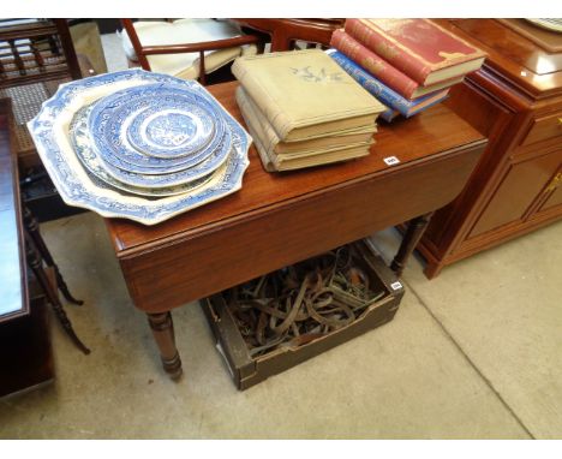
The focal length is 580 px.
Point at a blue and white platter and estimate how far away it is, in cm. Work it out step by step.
Pixel: (95, 173)
Opposite edges: (30, 130), (241, 176)
Span in the image = √((241 - 30)² + (176 - 130)²) = 216 px
Physical span ≈ 39.5 cm
Depth = focal length × physical span / span in the image = 580 × 39.5 / 216 = 106.1 cm
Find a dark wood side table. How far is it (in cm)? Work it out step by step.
Pixel: (293, 216)
Opposite edges: (127, 285), (484, 141)
Span in the image = √((484 - 127)² + (285 - 141)²) = 385 px
Physical span ≈ 78.1 cm
Depth = focal length × physical span / span in the image = 580 × 78.1 / 385 = 117.7 cm
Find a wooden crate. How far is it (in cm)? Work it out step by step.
Pixel: (294, 356)
Opposite edges: (225, 356), (402, 291)
Span in the image = √((402 - 225)² + (356 - 291)²) = 189 px
Physical span ≈ 48.7 cm
Depth = focal length × physical span / span in the image = 580 × 48.7 / 189 = 149.4 cm
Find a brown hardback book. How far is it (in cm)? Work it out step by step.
Pixel: (305, 94)
Opposite edges: (232, 69), (376, 117)
Span in the image = √((376 - 232)² + (117 - 69)²) = 152 px
Physical span ≈ 29.7 cm
Depth = focal length × physical span / span in the image = 580 × 29.7 / 152 = 113.3 cm
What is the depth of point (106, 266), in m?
1.76
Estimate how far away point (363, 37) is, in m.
1.26
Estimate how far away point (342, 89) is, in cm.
115.2
